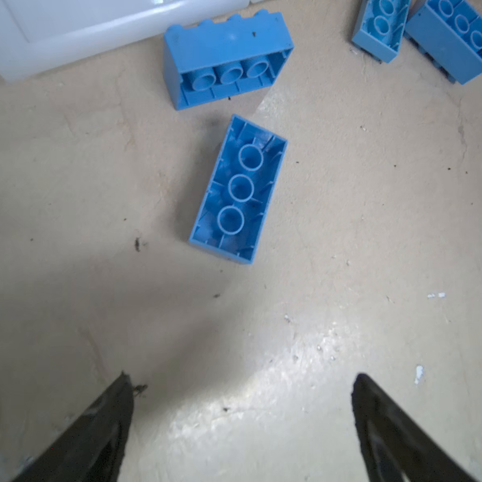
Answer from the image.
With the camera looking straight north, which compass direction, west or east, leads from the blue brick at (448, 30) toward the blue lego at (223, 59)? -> west
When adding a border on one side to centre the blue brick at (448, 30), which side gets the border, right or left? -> right
